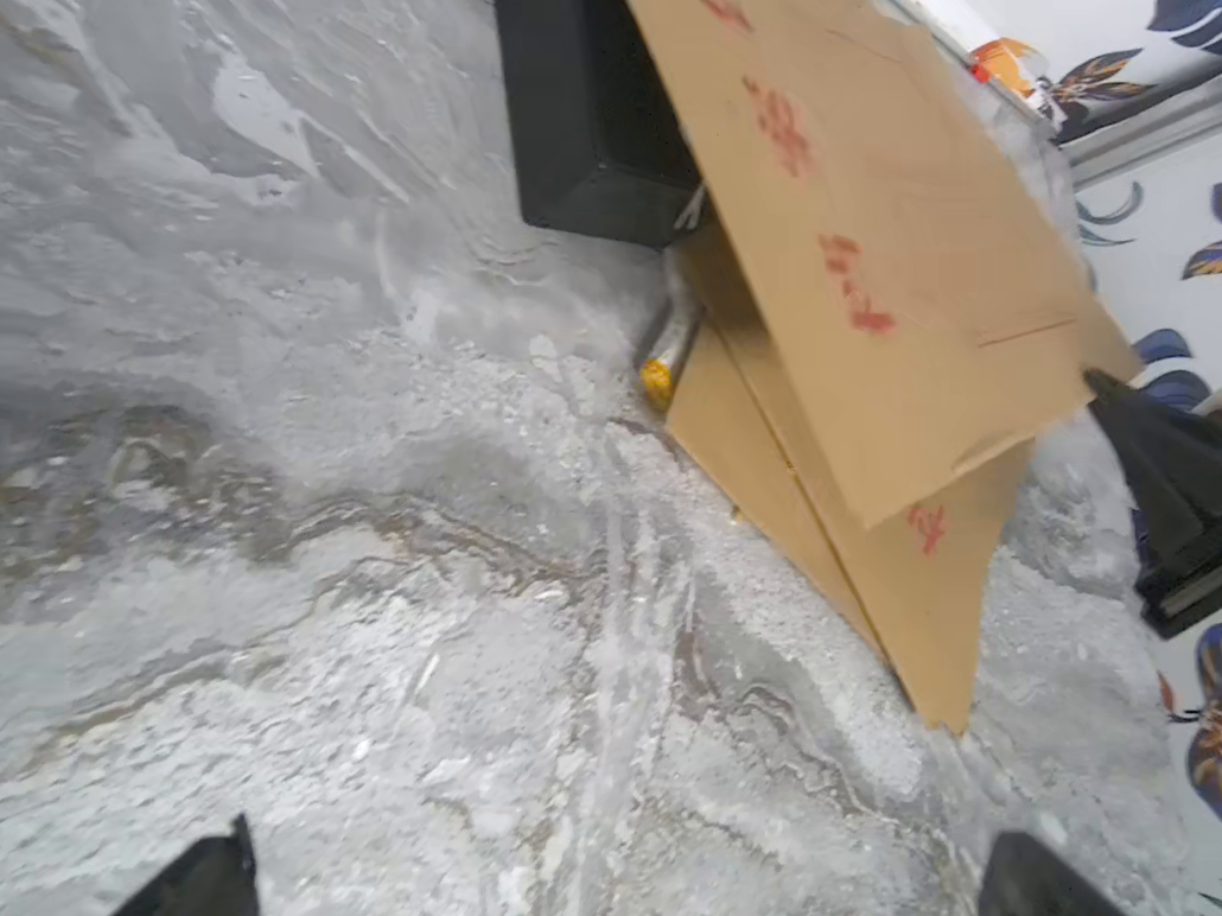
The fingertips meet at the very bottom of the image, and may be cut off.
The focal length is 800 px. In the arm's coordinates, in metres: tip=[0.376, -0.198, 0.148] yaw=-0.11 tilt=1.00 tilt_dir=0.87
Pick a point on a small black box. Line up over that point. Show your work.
Small black box: pixel (608, 177)
Spot straight below the gripper: (258, 793)
Error right in the picture ~ 0.076 m
Error up in the picture ~ 0.172 m
Picture right, in the arm's axes = (cos(yaw), sin(yaw)) = (cos(-0.11), sin(-0.11)) = (0.994, -0.110)
Picture up, in the arm's axes = (-sin(yaw), cos(yaw)) = (0.110, 0.994)
Move = error right * picture right + error up * picture up = 0.076 * (0.994, -0.110) + 0.172 * (0.110, 0.994) = (0.094, 0.163) m
New position = tip + move = (0.376, -0.198) + (0.094, 0.163) = (0.470, -0.035) m
Length of the move = sqrt(0.094**2 + 0.163**2) = 0.188 m
Already lined up (within 0.02 m)? 0.188 >= 0.02, so no
